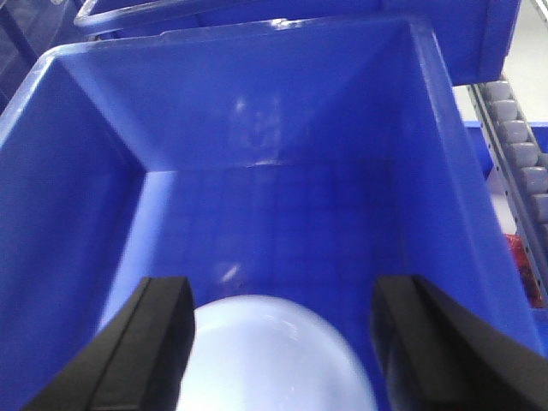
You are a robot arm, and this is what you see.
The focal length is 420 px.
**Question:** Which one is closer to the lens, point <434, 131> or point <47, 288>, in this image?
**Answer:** Point <434, 131>

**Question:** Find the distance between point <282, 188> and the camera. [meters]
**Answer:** 0.487 m

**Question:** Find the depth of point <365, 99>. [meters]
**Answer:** 0.419 m

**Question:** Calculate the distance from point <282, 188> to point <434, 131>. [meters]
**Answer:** 0.224 m

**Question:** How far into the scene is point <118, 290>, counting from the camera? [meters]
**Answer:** 0.432 m

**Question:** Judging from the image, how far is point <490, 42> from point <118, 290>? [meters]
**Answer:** 0.466 m

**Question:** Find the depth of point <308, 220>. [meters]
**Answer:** 0.455 m

